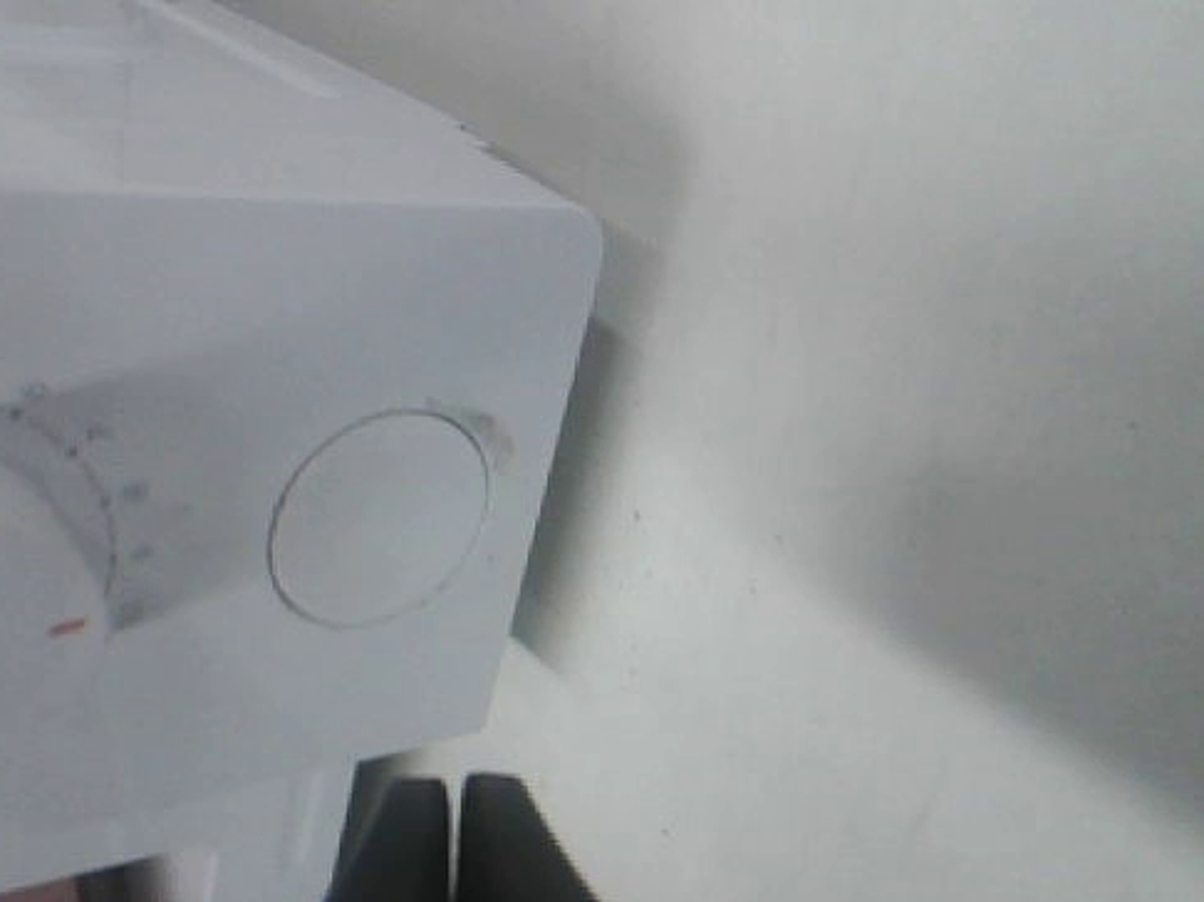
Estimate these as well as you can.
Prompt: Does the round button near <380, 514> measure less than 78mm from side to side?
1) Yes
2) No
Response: 1)

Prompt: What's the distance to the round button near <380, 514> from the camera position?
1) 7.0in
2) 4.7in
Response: 1)

